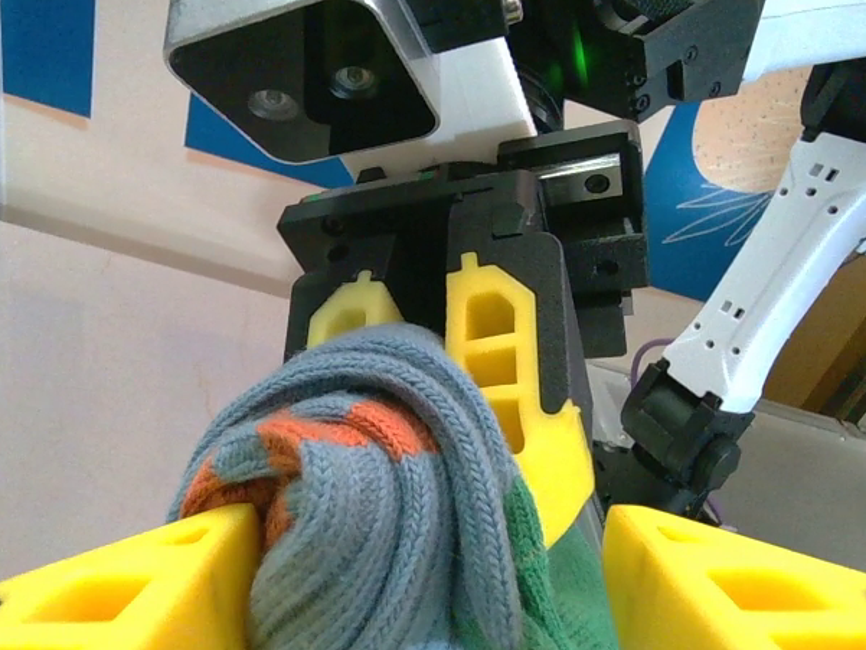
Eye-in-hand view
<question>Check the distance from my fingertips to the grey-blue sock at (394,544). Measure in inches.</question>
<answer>0.7</answer>
